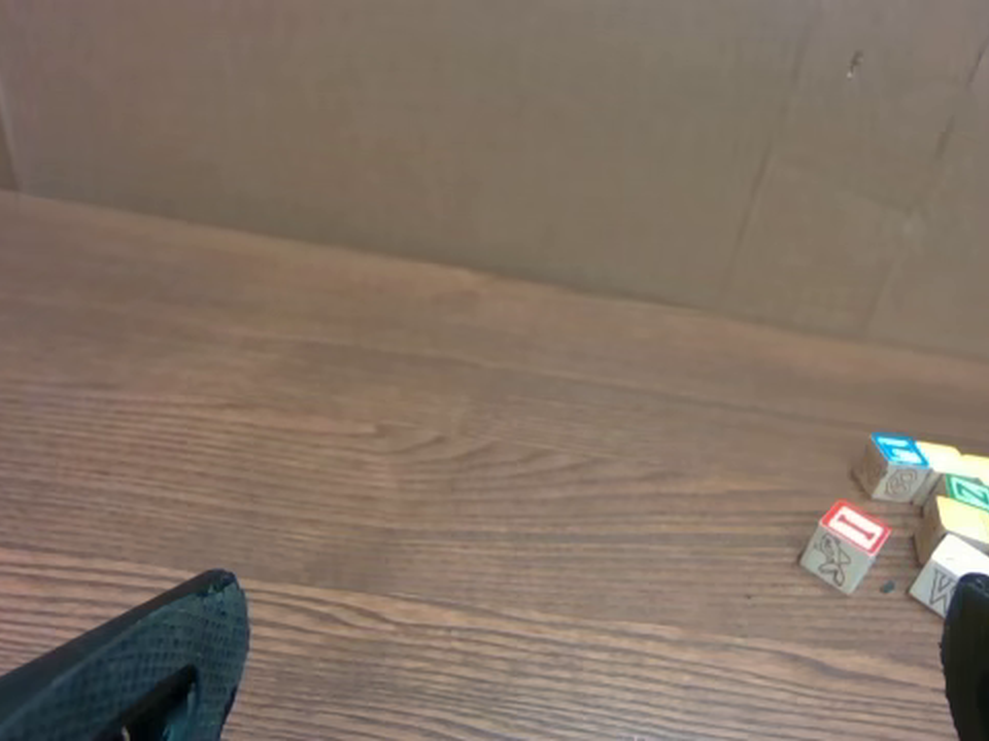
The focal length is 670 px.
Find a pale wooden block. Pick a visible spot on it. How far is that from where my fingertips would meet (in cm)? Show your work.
Where the fingertips would meet: pixel (578, 609), depth ≈ 9.5 cm
Pale wooden block: pixel (851, 534), depth ≈ 34.0 cm
Ahead = object depth - fingertip depth = 34.0 - 9.5 = 24.5 cm
Right of the fingertips ≈ 13.7 cm
Down from the fingertips ≈ 4.9 cm
Straight-line distance = √(ahead² + right² + down²) = √(24.5² + 13.7² + 4.9²) = 28.5 cm
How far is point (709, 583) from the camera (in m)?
0.334
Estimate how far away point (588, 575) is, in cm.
32.4
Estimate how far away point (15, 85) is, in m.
0.543
